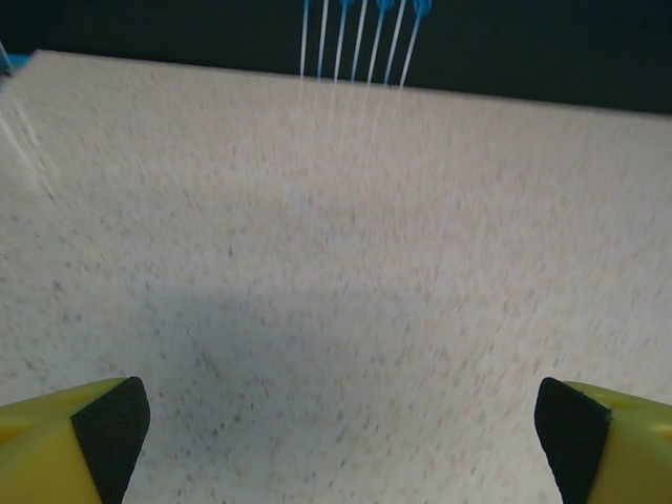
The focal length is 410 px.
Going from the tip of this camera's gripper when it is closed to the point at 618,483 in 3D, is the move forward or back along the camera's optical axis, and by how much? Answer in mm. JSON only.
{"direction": "back", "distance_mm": 24}

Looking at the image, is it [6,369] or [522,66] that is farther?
[522,66]

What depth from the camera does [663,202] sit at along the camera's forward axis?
1.237 feet

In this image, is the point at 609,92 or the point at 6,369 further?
the point at 609,92

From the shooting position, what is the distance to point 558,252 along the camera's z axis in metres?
0.316

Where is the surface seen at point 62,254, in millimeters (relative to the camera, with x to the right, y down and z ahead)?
(-174, 2, 258)

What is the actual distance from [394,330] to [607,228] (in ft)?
0.734

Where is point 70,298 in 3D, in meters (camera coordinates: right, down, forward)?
(-0.157, 0.028, 0.239)

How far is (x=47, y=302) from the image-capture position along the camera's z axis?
0.774ft

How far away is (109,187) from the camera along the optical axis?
301 millimetres

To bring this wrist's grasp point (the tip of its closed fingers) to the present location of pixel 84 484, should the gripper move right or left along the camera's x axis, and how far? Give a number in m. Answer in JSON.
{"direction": "left", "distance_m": 0.047}

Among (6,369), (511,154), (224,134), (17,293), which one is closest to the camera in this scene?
(6,369)

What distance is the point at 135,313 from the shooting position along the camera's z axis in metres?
0.239

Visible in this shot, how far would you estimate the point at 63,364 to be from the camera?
8.45 inches

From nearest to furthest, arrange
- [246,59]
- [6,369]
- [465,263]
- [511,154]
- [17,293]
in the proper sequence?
1. [6,369]
2. [17,293]
3. [465,263]
4. [511,154]
5. [246,59]

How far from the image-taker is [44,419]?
0.073 meters

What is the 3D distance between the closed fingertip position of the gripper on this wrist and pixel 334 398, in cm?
13.7

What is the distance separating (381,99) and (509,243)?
21.0cm

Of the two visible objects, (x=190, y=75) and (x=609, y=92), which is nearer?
(x=190, y=75)

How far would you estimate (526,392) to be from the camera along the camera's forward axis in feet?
0.782

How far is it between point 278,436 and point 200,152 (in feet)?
0.770

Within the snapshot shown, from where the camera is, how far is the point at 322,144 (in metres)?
0.366

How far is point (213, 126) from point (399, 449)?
0.980ft

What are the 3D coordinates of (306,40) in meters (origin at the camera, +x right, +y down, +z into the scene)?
(-0.030, -0.215, 0.413)

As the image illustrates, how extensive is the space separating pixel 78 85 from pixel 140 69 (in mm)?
60

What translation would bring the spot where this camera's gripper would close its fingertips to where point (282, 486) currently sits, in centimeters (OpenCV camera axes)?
(-2.6, 7.7, 9.9)

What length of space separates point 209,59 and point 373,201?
0.249 m
